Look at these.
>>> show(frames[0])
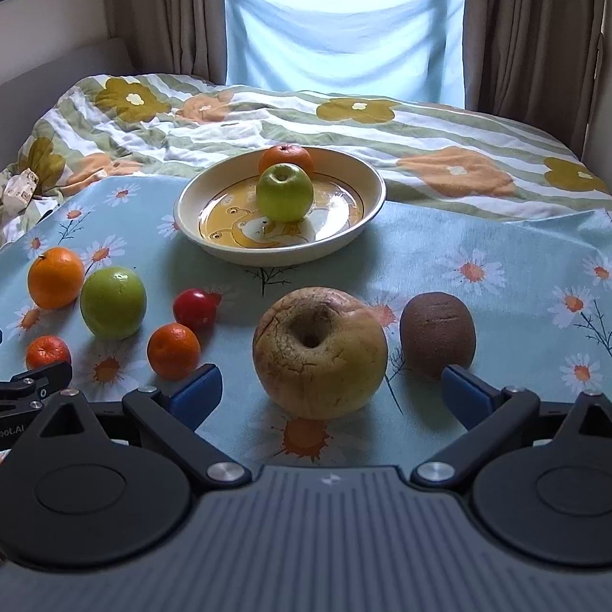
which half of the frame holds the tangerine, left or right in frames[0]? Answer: Left.
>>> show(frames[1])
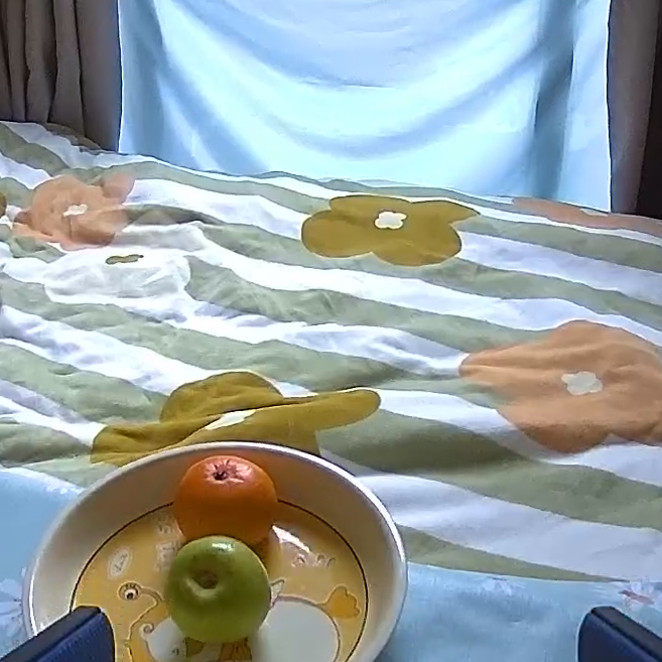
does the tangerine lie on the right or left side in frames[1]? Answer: Left.
